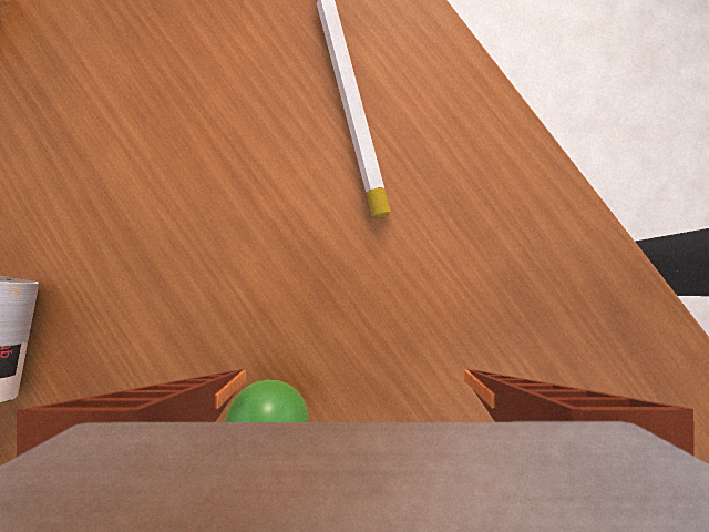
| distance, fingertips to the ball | 4 centimeters |
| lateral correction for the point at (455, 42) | Right by 6 centimeters |
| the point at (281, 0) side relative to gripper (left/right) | Left |
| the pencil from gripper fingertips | 14 centimeters |
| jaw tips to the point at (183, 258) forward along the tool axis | 4 centimeters |
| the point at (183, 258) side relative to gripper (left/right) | Left |
